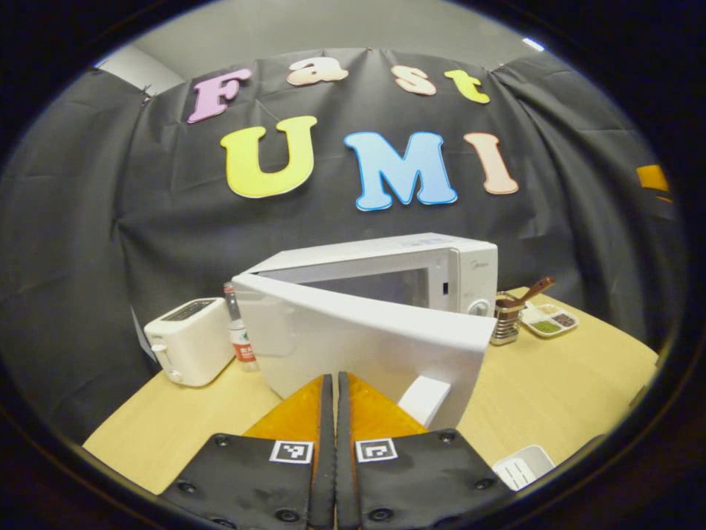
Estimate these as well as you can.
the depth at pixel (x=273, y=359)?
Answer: Around 0.279 metres.
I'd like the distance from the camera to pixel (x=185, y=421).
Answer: The camera is 0.262 metres from pixel (x=185, y=421).
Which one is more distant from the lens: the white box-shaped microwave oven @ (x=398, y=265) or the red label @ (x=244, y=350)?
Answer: Farther: the red label
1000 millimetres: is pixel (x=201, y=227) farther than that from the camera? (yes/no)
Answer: No.
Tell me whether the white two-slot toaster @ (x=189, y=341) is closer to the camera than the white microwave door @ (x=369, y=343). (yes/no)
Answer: No.
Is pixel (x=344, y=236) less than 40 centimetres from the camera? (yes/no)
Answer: No.
